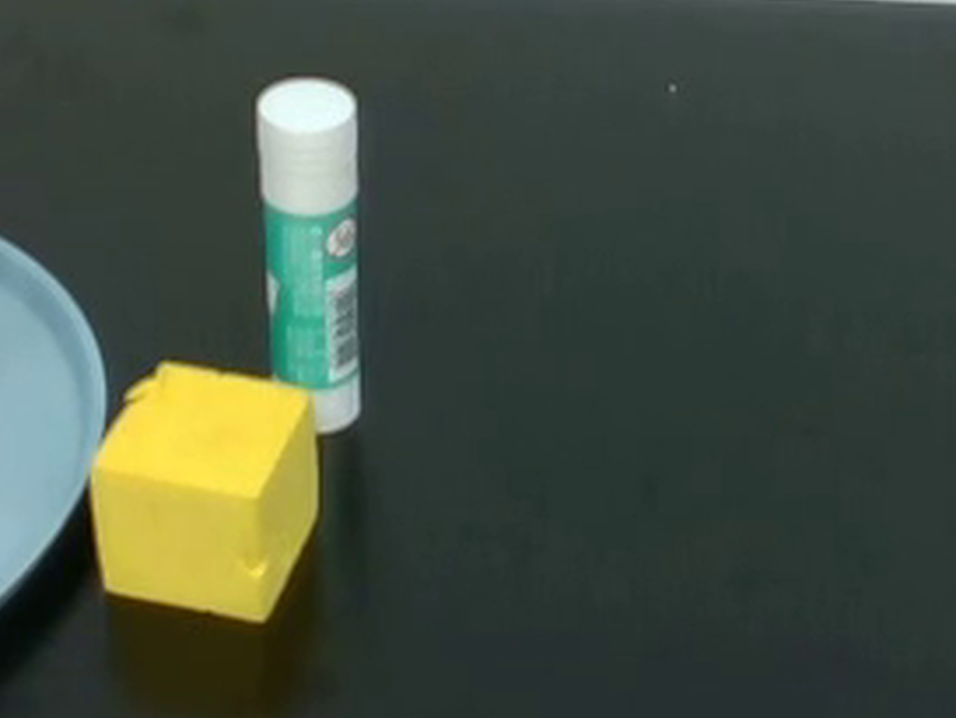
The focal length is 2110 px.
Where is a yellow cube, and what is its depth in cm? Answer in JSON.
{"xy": [208, 474], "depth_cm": 34.4}
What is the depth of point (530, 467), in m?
0.393
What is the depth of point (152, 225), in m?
0.442
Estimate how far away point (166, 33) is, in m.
0.497
